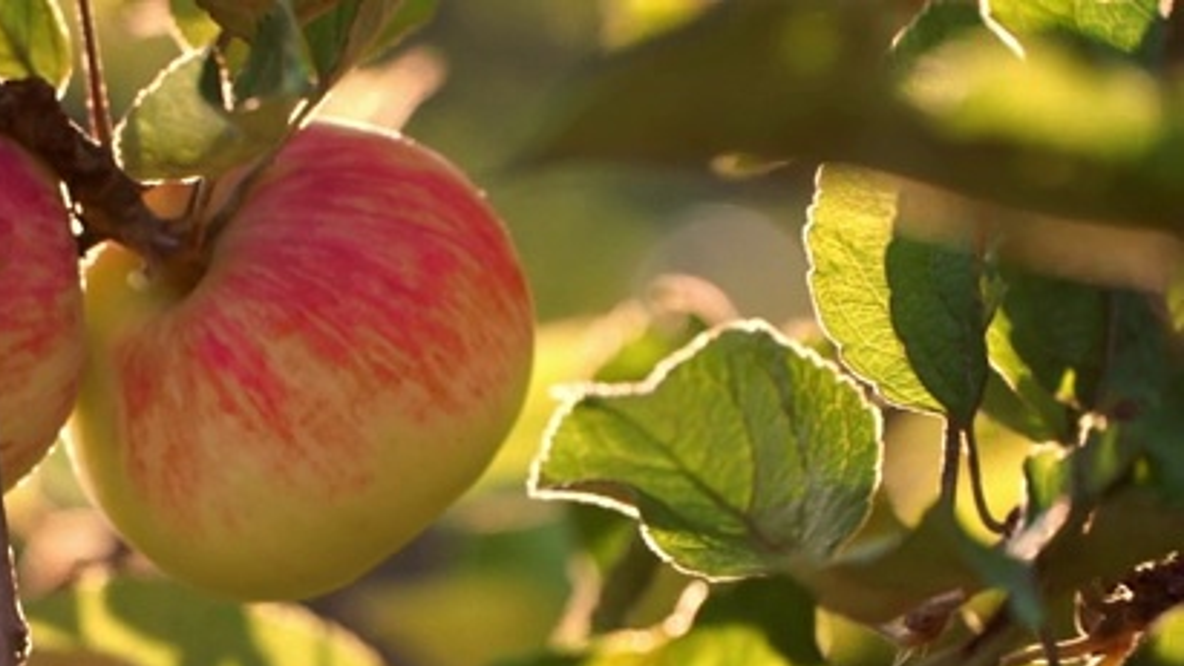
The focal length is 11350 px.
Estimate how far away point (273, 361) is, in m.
1.505
